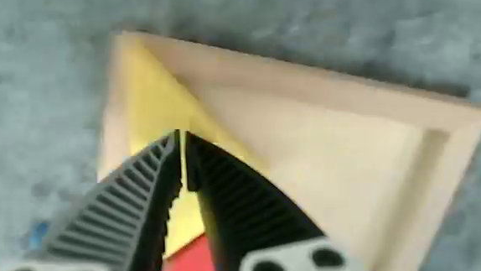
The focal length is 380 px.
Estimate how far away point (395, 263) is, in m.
0.149
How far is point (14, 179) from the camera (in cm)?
16.7
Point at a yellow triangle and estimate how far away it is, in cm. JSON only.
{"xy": [161, 89], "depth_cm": 13.0}
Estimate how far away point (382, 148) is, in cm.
13.7
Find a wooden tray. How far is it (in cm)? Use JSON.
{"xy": [371, 155], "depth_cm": 13.9}
